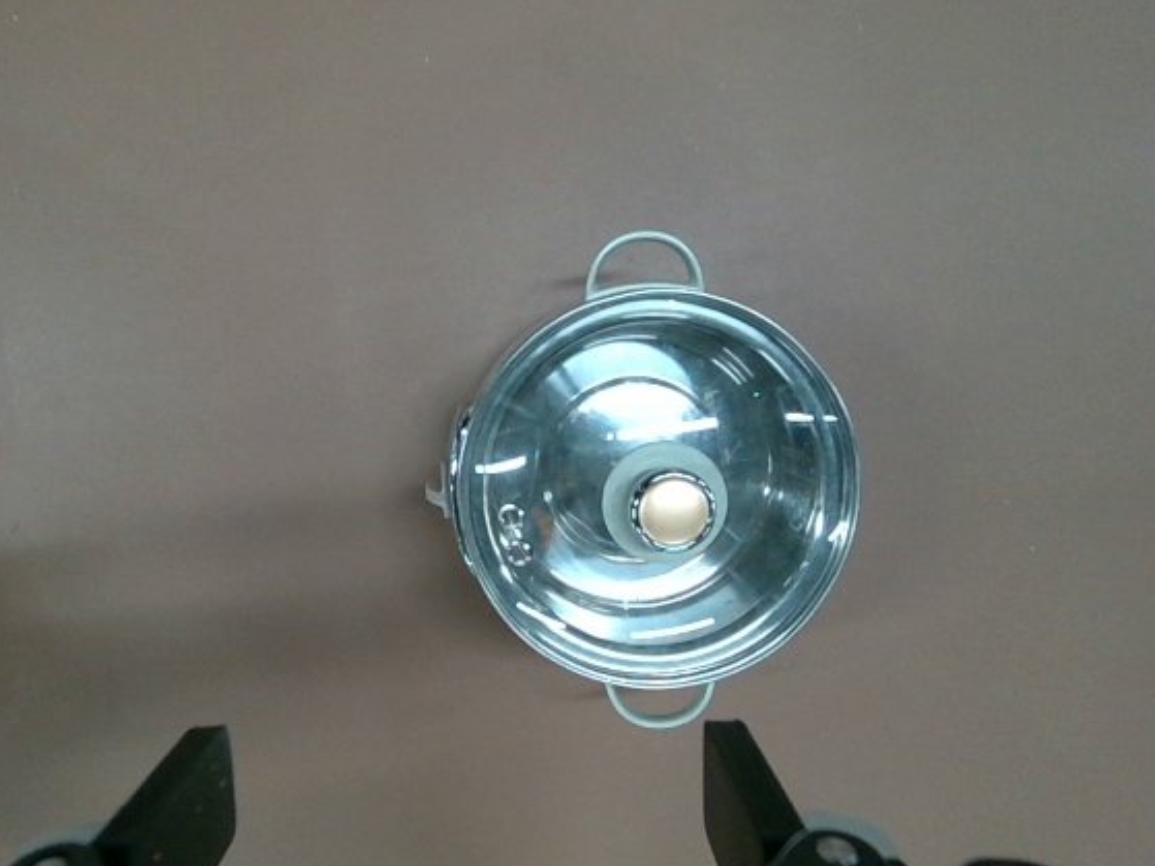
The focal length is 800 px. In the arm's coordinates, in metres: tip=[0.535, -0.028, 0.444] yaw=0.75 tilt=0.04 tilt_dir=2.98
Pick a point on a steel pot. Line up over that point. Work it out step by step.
Steel pot: pixel (647, 492)
Going straight down, the gripper lands at: (512, 486)
Offset right in the image ≈ 0.075 m
Offset up in the image ≈ 0.011 m
Image right, in the arm's axes = (cos(yaw), sin(yaw)) = (cos(0.75), sin(0.75)) = (0.732, 0.682)
Image up, in the arm's axes = (-sin(yaw), cos(yaw)) = (-0.682, 0.732)
Move = offset right × image right + offset up × image up = 0.075 × (0.732, 0.682) + 0.011 × (-0.682, 0.732) = (0.047, 0.059) m
Goal = tip + move = (0.535, -0.028) + (0.047, 0.059) = (0.582, 0.031) m
Distance to move = √(0.047² + 0.059²) = 0.075 m
Lined up before the move (within 0.02 m)? 0.075 ≥ 0.02, so no
